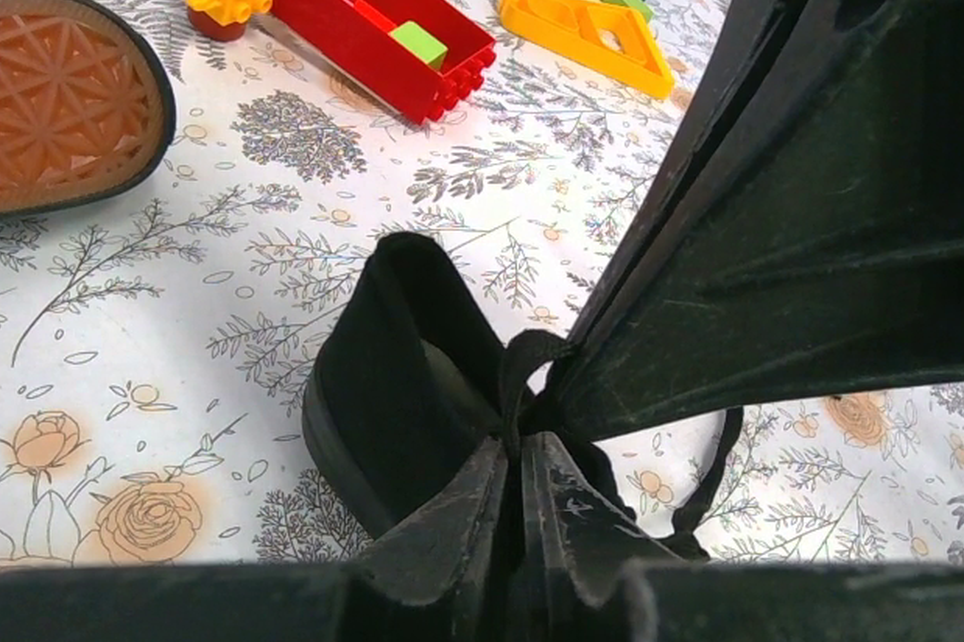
Give the depth of the red block at [407, 89] relative to the camera. Use a full sentence.
Answer: In camera coordinates, the red block at [407, 89] has a depth of 340 millimetres.
Check whether the end effector's approach axis comes within 30 millimetres of the red block at [407, 89]. Return a boolean.
Answer: False
How close are the fingertips to the shoe at [22, 109], distance-wise? Use a full sentence.
Answer: The distance separating the shoe at [22, 109] from the fingertips is 191 millimetres.
